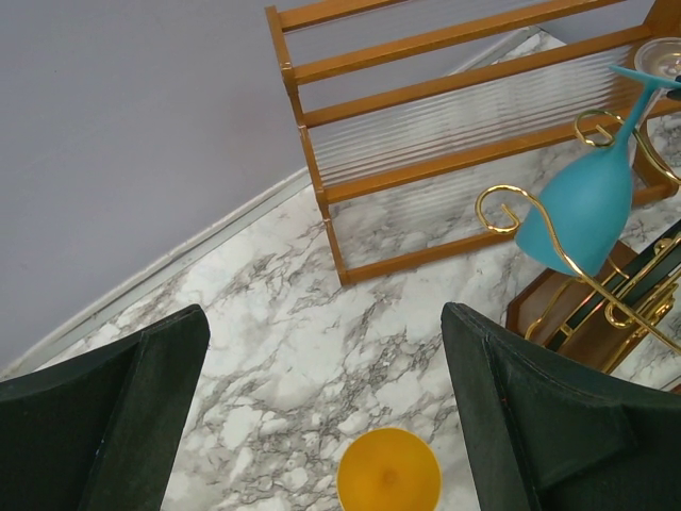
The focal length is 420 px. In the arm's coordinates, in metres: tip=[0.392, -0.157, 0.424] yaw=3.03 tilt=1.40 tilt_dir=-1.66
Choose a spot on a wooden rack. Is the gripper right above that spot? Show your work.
Wooden rack: pixel (348, 183)
Going straight down, the gripper lands at: (373, 444)
Offset right in the picture ≈ -0.011 m
Offset up in the picture ≈ 0.259 m
Picture right, in the arm's axes = (cos(yaw), sin(yaw)) = (cos(3.03), sin(3.03)) = (-0.994, 0.111)
Picture up, in the arm's axes = (-sin(yaw), cos(yaw)) = (-0.111, -0.994)
Move = offset right × picture right + offset up × picture up = -0.011 × (-0.994, 0.111) + 0.259 × (-0.111, -0.994) = (-0.018, -0.259) m
Goal = tip + move = (0.392, -0.157) + (-0.018, -0.259) = (0.374, -0.416) m
Length of the move = √((-0.018)² + (-0.259)²) = 0.260 m
Lined up (within 0.02 m)? 0.260 ≥ 0.02, so no
